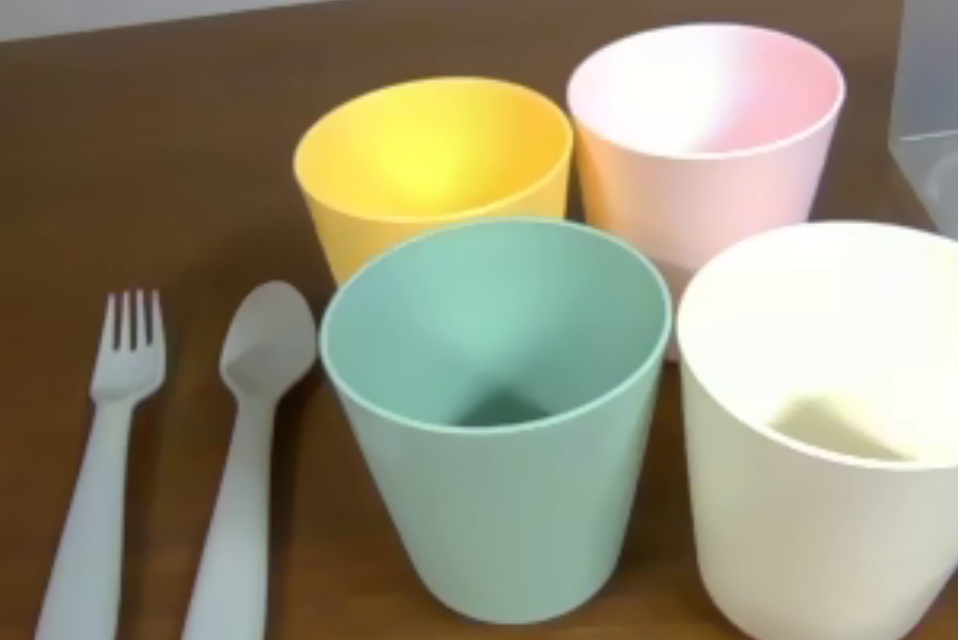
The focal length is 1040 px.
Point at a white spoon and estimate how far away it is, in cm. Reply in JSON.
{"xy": [265, 355], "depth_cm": 35.2}
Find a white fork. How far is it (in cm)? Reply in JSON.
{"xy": [74, 622], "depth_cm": 28.4}
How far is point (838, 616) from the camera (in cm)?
23.4
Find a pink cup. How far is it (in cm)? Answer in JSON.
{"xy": [704, 100], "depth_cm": 32.1}
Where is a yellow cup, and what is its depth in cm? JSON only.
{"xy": [437, 151], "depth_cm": 32.0}
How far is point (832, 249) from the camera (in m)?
0.238
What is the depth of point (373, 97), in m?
0.305
